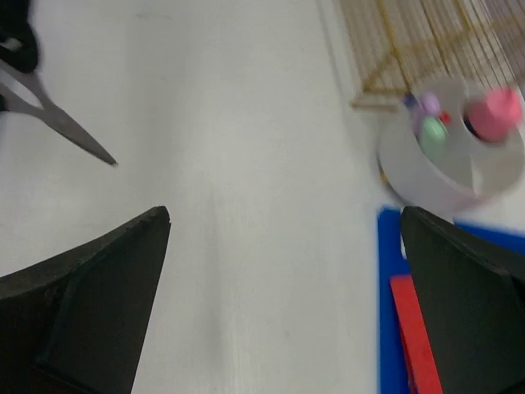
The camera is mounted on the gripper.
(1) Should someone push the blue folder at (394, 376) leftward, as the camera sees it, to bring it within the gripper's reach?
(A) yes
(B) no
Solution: (A) yes
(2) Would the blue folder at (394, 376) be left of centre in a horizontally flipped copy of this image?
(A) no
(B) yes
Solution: (B) yes
